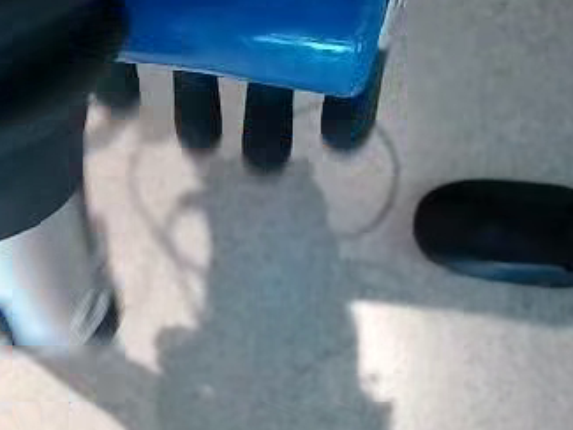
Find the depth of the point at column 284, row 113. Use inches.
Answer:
Roughly 6.1 in from the viewpoint.
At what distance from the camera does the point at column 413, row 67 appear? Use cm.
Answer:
It's about 43.0 cm away.
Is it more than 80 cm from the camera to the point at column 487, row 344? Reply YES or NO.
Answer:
NO
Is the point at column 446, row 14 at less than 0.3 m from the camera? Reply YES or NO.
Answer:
NO
